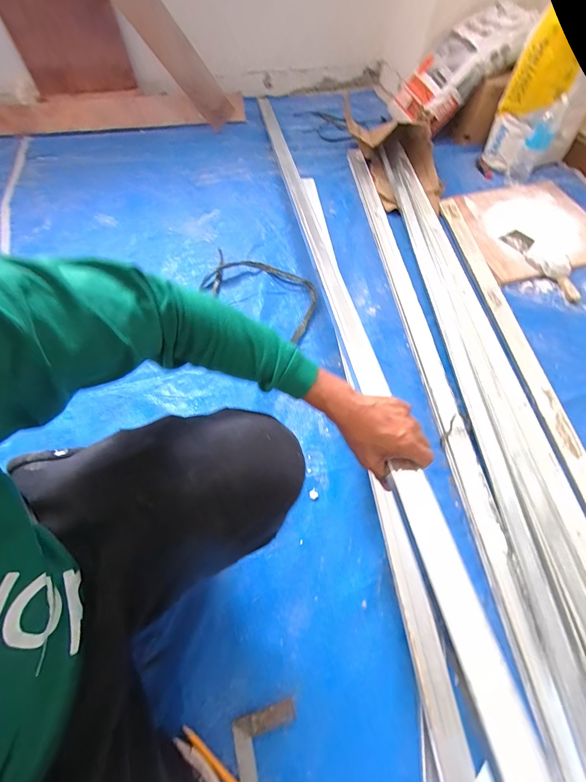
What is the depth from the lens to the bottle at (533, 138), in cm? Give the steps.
Edge pixels: (562, 95), (517, 182)
Physical span across the line of sight: about 33.8 cm
Span in the image = sqrt((562 - 517)^2 + (182 - 95)^2) = 98 px
Focal length: about 310 px
Depth = focal length * physical span / span in the image = 310 * 33.8 / 98 = 106.9 cm
